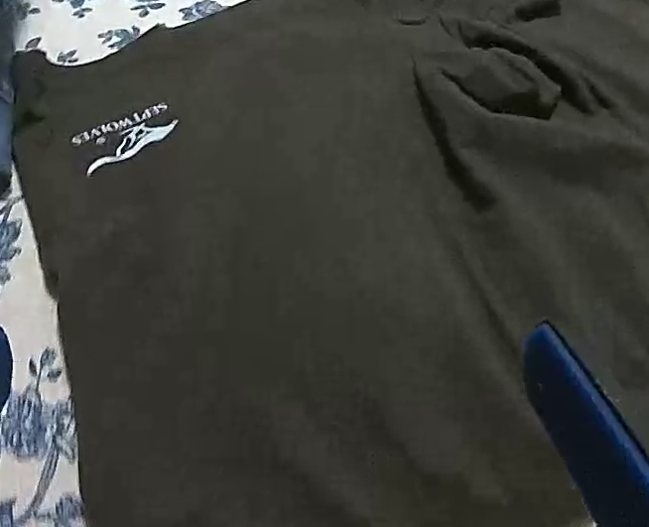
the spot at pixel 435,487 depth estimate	15.3 cm
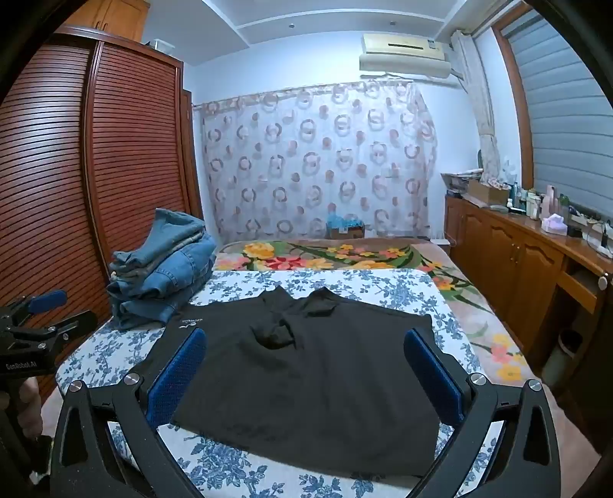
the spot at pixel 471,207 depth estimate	150.8 cm
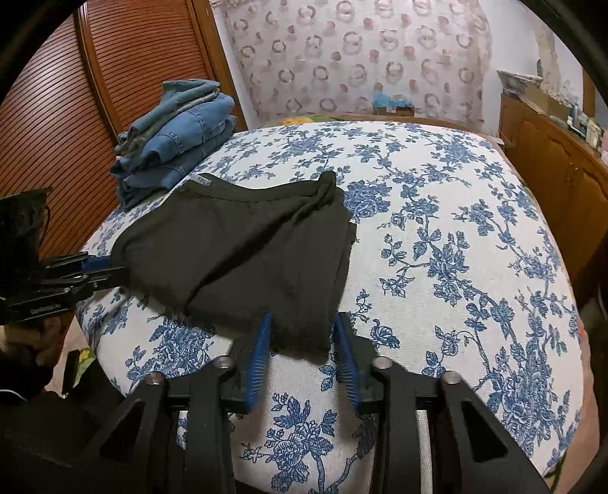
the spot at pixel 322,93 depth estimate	171.7 cm
